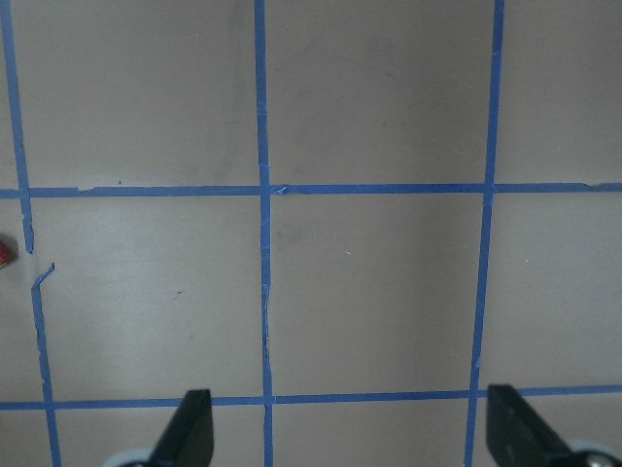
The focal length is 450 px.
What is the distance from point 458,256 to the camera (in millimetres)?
487

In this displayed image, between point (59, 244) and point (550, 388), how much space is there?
0.56 meters

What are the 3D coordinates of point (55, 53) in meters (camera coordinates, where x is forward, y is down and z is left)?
(0.428, -0.172, 0.245)

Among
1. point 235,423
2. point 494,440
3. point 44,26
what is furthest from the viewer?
point 235,423

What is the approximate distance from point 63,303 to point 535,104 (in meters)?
0.53

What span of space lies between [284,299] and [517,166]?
0.925ft

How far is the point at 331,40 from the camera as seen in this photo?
0.44 metres

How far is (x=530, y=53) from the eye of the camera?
0.45 m

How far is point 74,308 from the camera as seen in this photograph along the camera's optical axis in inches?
18.81

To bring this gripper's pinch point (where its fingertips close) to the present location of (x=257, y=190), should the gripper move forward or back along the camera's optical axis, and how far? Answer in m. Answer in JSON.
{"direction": "forward", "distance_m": 0.302}

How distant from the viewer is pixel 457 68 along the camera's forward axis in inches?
17.64

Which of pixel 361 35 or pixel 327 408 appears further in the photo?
pixel 327 408

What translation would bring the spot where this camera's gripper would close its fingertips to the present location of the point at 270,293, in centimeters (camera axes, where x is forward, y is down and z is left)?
(32.5, 0.5, 5.7)

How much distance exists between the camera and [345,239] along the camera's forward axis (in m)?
0.48

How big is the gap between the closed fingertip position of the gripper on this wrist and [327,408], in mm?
381

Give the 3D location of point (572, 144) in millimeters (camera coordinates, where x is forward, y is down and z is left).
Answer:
(468, -94, -271)

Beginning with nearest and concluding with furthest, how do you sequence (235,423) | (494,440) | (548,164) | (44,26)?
(494,440) → (44,26) → (548,164) → (235,423)

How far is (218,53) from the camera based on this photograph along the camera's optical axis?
17.14 inches

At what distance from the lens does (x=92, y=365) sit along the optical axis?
491mm

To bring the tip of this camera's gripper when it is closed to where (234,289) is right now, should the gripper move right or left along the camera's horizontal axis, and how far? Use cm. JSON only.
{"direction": "left", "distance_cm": 9.5}

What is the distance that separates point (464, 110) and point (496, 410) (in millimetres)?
378

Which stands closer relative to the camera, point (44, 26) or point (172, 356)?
point (44, 26)

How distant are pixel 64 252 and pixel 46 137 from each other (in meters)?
0.12

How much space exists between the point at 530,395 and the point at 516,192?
0.24 m

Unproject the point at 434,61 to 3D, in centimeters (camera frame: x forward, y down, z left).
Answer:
(44.6, -17.1, -12.1)

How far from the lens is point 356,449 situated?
0.53 metres

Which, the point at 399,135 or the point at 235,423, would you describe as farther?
the point at 235,423
